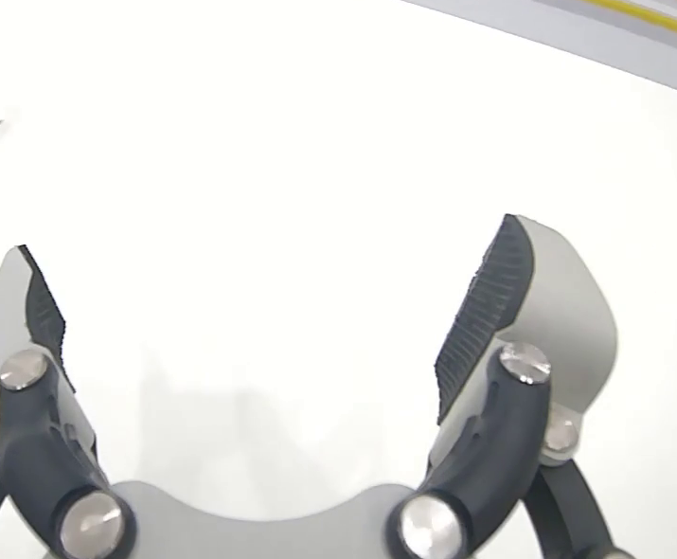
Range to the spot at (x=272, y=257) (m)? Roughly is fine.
around 0.28 m
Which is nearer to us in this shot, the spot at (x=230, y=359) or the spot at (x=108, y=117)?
the spot at (x=230, y=359)
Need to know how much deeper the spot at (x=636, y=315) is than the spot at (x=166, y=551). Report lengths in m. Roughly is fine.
around 0.25 m
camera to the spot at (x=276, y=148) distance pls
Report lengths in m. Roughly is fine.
around 0.32 m
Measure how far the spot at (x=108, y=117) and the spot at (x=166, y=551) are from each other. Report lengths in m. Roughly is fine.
around 0.32 m
